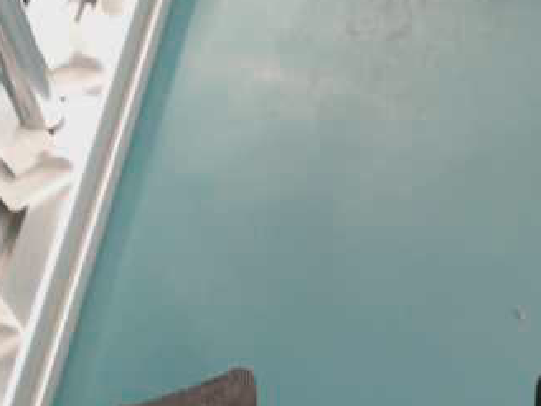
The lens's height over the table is 26 centimeters.
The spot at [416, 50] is 0 centimeters above the table.
